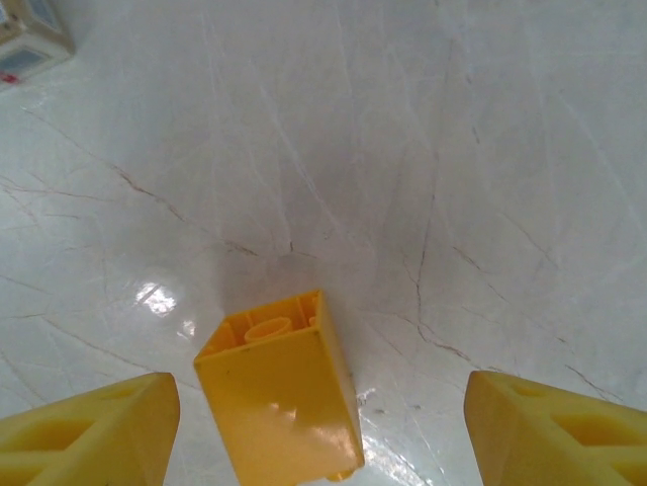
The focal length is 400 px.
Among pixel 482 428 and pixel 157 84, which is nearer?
pixel 482 428

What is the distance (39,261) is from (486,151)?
13.9cm

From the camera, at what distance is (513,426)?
0.236 ft

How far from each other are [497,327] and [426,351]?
0.023 meters

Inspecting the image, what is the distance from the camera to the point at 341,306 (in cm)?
12.2

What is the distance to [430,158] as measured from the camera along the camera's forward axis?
115 millimetres

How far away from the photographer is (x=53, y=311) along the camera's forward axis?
4.91 inches

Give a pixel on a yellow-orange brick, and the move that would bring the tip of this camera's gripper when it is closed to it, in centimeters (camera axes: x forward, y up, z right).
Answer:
(278, 400), offset (0.0, -0.1, -1.0)

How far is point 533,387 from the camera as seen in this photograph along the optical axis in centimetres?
7.9

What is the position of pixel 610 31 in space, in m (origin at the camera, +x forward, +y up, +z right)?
(0.108, 0.058, 0.080)

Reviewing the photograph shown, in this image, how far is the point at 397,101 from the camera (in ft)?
0.368

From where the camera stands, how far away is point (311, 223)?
0.388ft

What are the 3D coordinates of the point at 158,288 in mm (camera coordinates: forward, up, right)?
(123, -14, -49)

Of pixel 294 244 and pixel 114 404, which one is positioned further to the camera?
pixel 294 244

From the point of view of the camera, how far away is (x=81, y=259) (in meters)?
0.122

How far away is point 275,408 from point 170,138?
8.0cm
